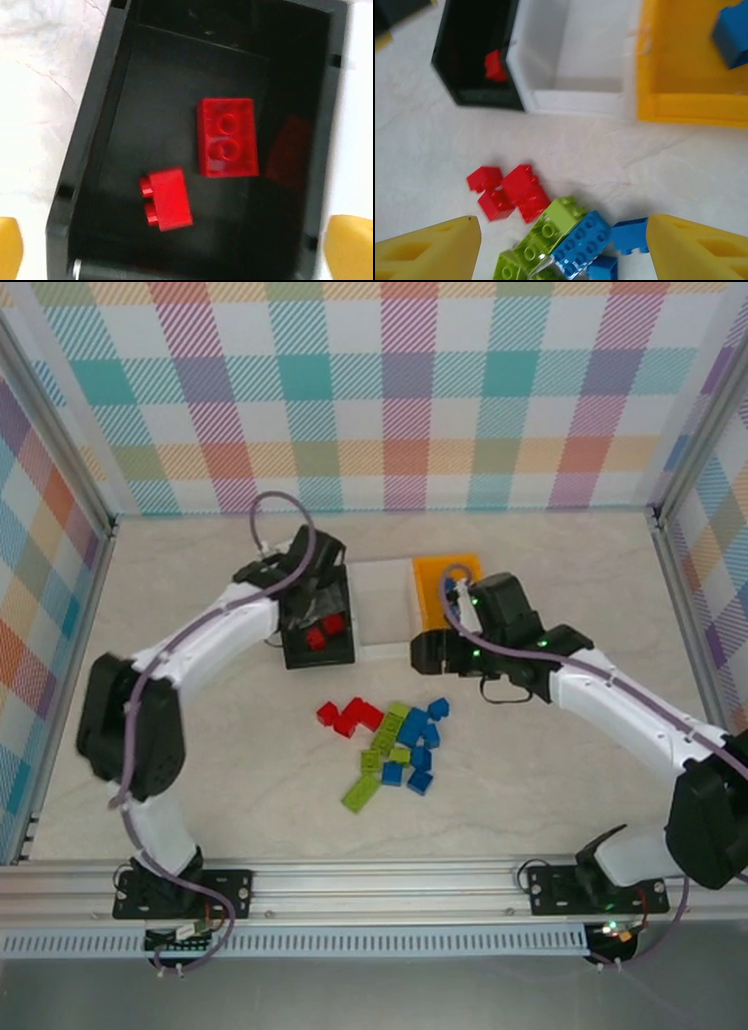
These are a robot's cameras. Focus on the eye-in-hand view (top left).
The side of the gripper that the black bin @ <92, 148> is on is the left.
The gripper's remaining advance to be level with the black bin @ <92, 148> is 6 cm.
